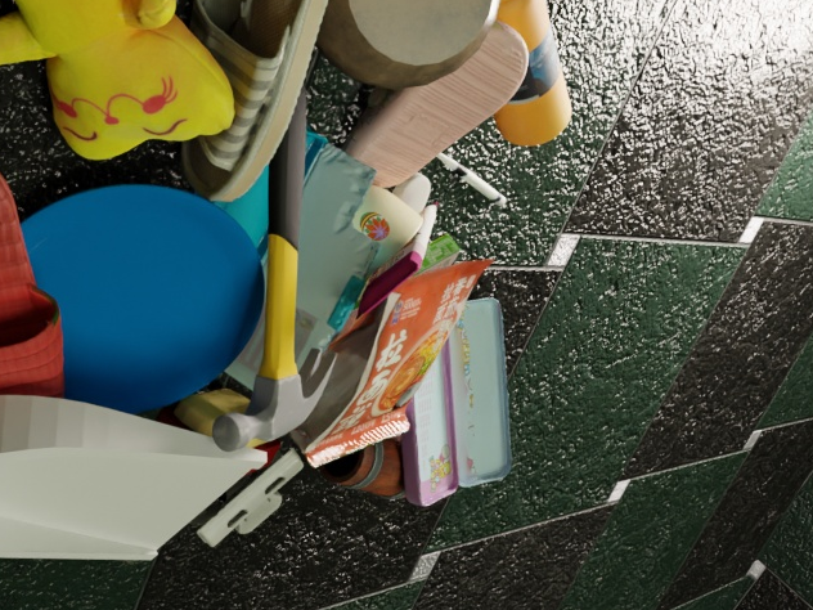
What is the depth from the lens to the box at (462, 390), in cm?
130.7
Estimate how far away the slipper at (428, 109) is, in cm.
103.4
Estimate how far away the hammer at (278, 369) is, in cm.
91.8
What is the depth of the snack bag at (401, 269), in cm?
105.0
